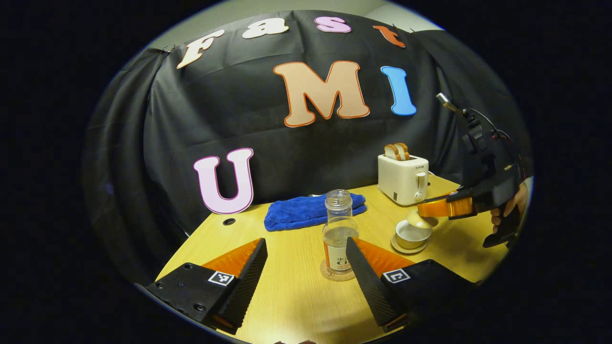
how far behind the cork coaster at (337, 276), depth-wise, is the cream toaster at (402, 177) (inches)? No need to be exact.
7

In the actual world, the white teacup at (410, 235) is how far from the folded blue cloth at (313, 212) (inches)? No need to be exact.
11

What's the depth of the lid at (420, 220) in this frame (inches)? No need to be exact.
9

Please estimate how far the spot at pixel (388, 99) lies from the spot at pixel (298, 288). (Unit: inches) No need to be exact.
31

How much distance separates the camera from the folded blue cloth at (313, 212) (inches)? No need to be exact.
18

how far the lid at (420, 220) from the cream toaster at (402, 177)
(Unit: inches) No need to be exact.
7

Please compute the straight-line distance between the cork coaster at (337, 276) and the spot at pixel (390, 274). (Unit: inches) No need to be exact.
8

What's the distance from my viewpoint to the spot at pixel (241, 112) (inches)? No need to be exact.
20

